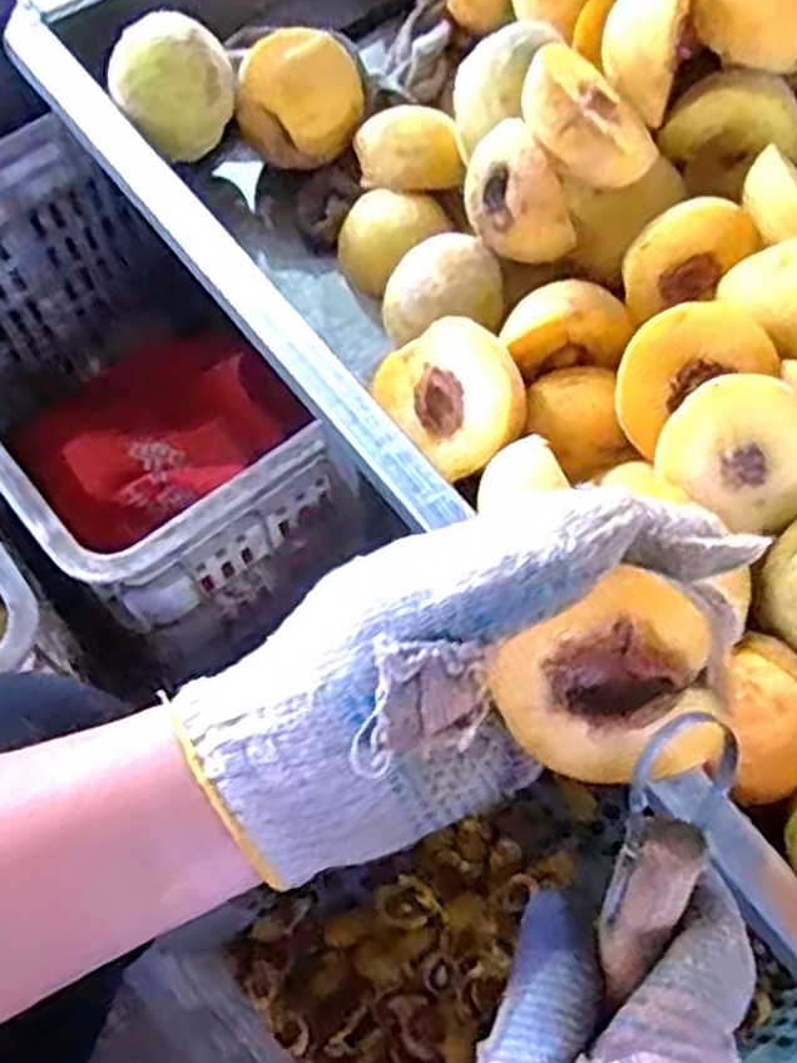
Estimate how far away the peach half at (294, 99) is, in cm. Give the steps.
Edge pixels: (302, 26), (302, 171)
Physical size ≈ 7.7 cm
Size in pixels = 171 − 26 = 145 px
Focal length ≈ 970 px
Distance = focal length × physical size / size in pixels = 970 × 7.7 / 145 = 51.5 cm
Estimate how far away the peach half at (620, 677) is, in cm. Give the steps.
Edge pixels: (487, 669), (721, 671)
Physical size ≈ 6.8 cm
Size in pixels = √((721 − 487)² + (671 − 669)²) = 234 px
Distance = focal length × physical size / size in pixels = 970 × 6.8 / 234 = 28.2 cm
